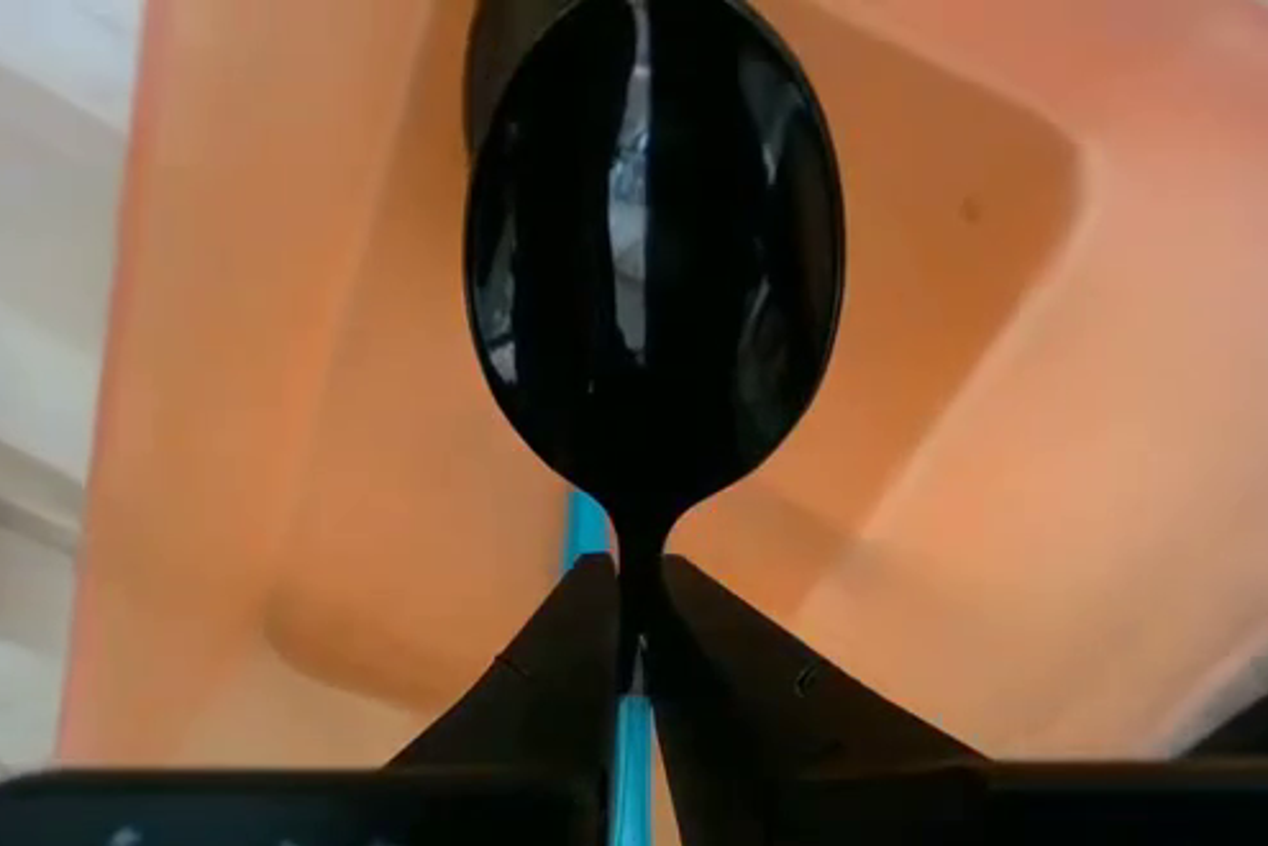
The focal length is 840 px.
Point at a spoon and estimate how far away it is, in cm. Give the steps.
Position in the image: (657, 239)
Endpoints: (475, 346), (831, 346)
Size in pixels = 831 − 475 = 356 px
True size ≈ 3.9 cm
Depth = focal length × true size ÷ size in pixels = 840 × 3.9 ÷ 356 = 9.2 cm
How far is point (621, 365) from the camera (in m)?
0.091
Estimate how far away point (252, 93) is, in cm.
13.5
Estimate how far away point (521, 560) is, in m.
0.177
